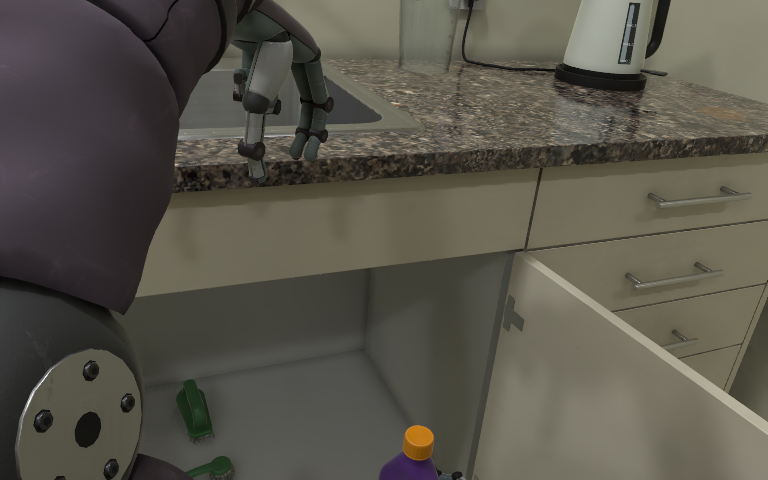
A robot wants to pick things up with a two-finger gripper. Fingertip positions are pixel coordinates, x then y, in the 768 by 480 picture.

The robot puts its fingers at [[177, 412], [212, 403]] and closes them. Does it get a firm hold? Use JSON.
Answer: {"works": true}

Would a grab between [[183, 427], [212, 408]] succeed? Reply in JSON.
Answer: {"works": true}

